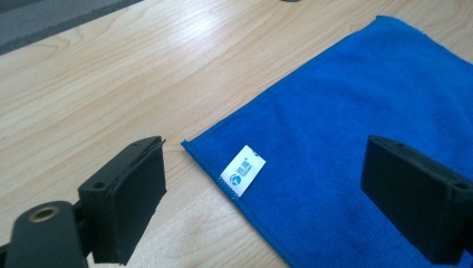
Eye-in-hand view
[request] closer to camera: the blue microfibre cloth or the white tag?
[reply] white tag
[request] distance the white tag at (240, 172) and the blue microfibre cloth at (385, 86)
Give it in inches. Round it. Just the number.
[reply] 7
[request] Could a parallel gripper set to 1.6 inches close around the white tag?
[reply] yes
